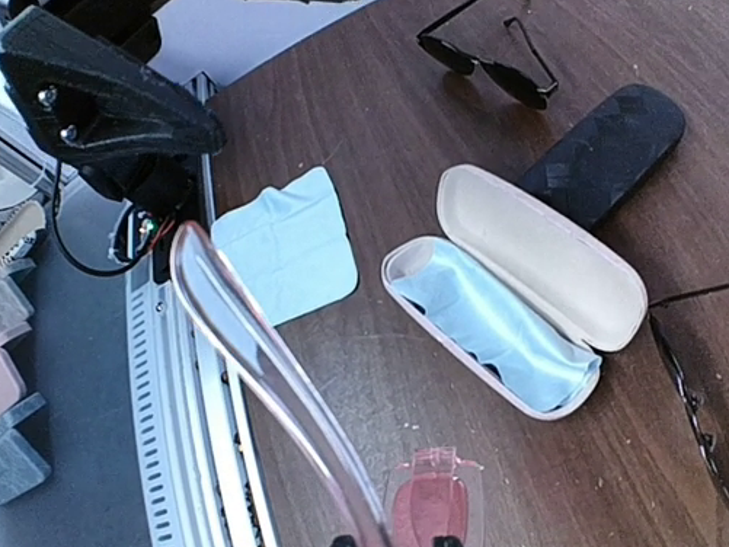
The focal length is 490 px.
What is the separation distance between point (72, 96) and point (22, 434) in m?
0.453

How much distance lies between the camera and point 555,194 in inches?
11.90

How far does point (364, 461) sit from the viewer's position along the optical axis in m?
0.316

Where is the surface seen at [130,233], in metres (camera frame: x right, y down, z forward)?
(-0.273, -0.048, 0.532)

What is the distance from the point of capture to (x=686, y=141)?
1.020ft

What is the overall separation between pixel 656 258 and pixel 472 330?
13.6 cm

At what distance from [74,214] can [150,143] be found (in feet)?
1.876

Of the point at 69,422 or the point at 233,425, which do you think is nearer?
the point at 233,425

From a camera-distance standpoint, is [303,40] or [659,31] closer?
[659,31]

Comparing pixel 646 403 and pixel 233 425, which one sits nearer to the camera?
pixel 646 403

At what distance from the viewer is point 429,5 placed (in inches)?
19.34

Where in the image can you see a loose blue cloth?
[288,245]

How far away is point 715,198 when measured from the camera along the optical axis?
0.285 metres

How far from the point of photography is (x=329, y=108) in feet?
1.565

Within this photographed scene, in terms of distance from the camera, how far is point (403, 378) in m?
0.330

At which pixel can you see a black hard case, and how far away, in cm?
(601, 150), 29.8 cm

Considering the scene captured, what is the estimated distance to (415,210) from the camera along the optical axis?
38.3cm

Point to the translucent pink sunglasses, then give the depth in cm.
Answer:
(434,505), 20.1 cm

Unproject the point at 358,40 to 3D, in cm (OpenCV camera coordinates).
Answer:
(-0.9, -26.1, 51.1)

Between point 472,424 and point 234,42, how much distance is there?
53.2 cm
